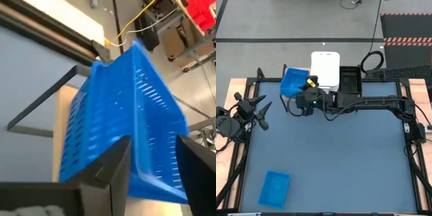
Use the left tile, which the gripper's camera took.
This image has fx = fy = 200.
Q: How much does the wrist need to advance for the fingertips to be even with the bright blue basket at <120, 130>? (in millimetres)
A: 29 mm.
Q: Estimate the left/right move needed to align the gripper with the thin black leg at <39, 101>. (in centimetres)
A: 12.3 cm left.
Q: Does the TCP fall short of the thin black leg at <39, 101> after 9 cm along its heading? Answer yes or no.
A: Yes.
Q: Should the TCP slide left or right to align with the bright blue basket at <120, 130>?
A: Left.
